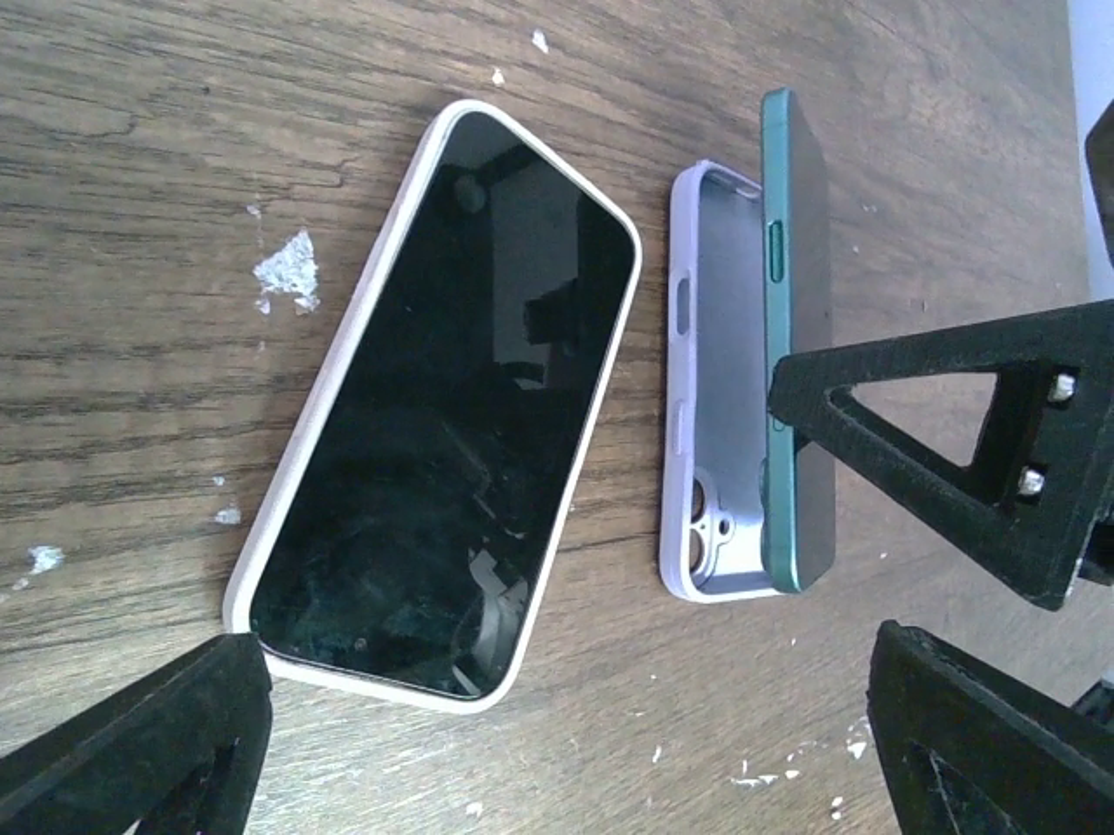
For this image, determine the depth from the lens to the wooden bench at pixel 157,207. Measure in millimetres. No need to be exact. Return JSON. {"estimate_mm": 144}
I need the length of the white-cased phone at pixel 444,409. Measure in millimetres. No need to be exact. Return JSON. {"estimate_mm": 152}
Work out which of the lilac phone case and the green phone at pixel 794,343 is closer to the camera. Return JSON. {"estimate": "green phone"}
